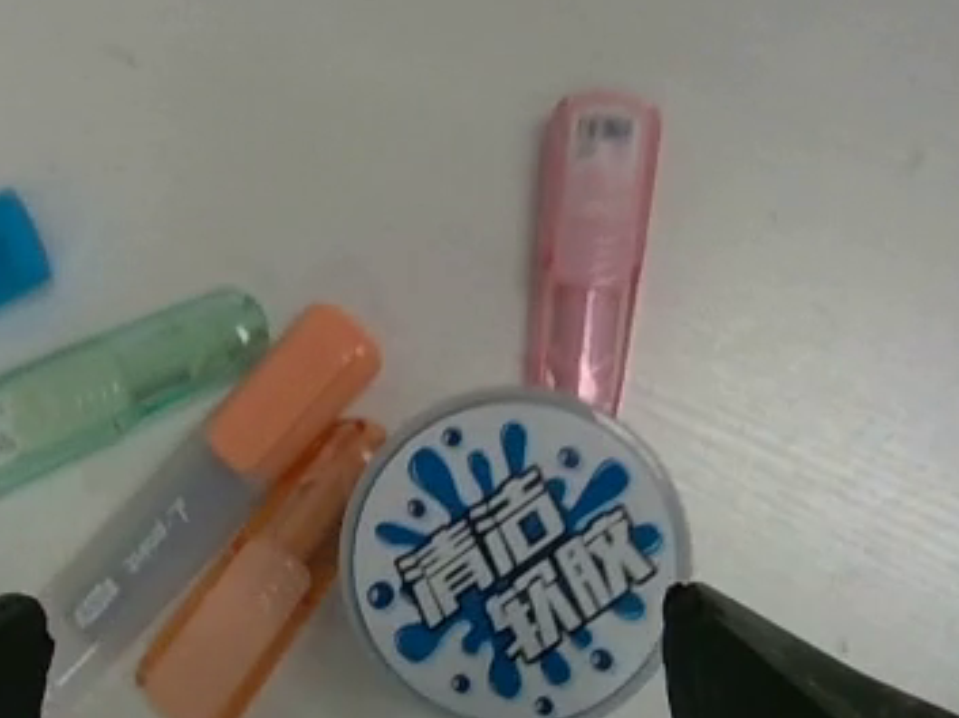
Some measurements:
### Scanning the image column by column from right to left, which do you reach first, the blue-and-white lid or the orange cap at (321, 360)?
The blue-and-white lid

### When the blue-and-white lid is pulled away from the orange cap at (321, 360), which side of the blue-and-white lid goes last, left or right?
Left

